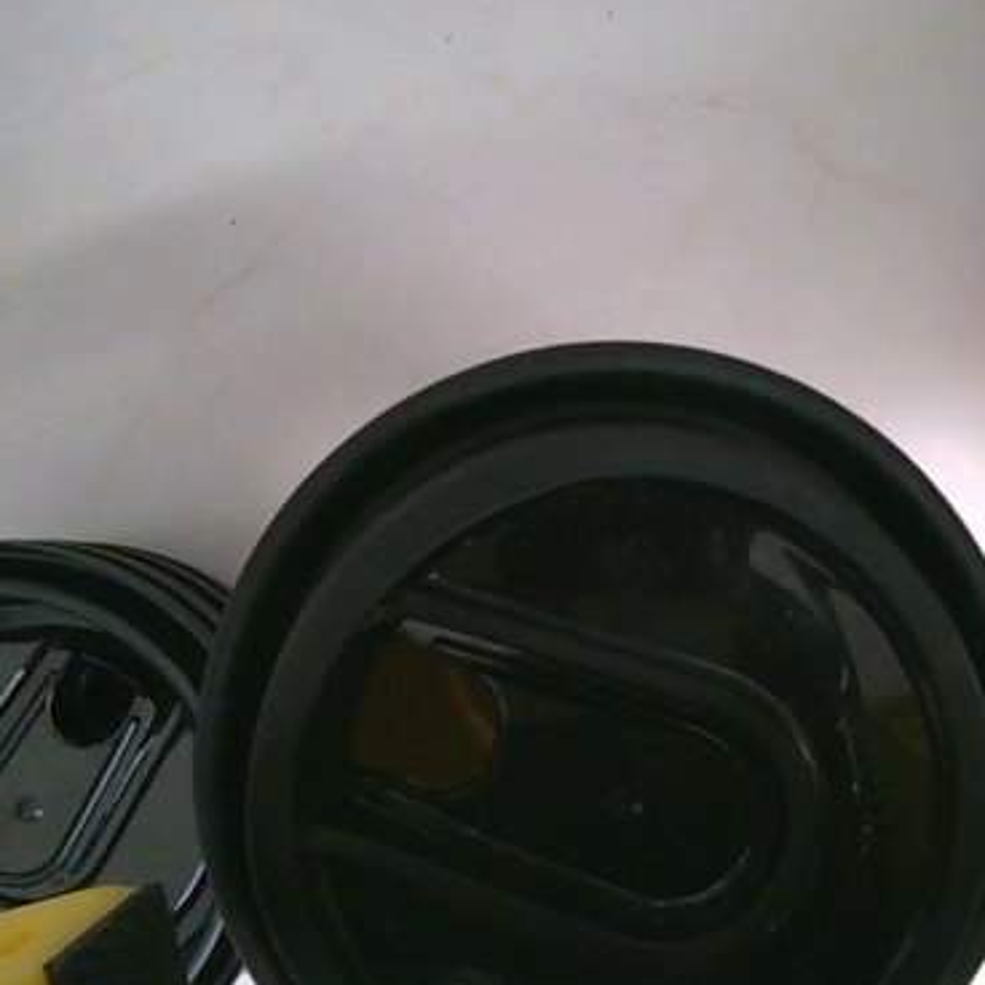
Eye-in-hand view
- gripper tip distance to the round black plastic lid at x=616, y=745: 0.017m
